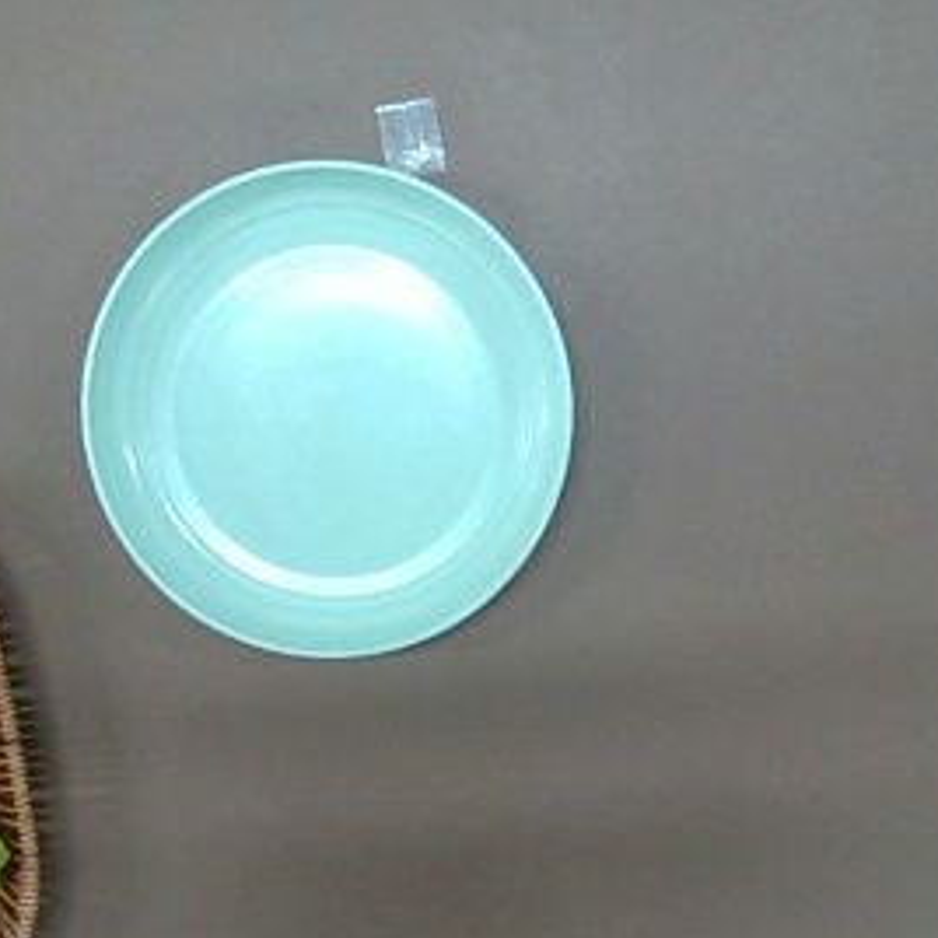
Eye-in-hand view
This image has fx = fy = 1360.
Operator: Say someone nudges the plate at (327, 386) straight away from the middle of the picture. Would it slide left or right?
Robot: Left.
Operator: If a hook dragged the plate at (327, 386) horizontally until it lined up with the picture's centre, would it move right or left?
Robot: Right.
